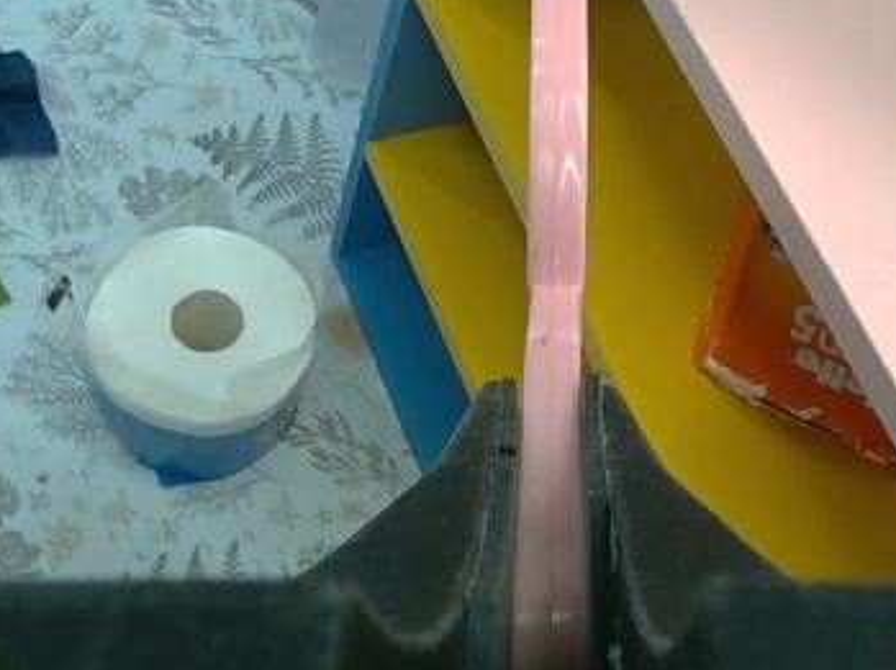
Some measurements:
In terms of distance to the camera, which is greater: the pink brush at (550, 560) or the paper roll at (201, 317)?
The paper roll.
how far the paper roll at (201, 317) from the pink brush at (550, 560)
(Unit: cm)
~45.0 centimeters.
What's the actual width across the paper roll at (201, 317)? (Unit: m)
~0.107 meters.
